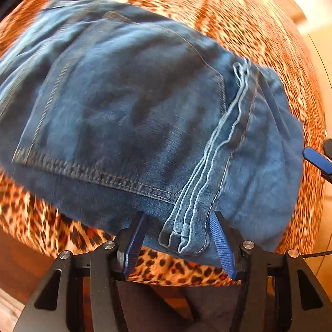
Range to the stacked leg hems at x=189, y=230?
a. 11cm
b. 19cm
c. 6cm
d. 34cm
a
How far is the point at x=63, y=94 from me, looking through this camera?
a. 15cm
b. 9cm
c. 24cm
b
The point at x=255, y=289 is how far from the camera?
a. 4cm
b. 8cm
a
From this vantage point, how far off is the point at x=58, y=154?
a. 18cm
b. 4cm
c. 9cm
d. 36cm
c
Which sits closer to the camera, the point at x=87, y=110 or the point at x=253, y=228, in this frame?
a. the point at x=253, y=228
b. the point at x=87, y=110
b
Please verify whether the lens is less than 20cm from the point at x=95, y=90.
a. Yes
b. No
a
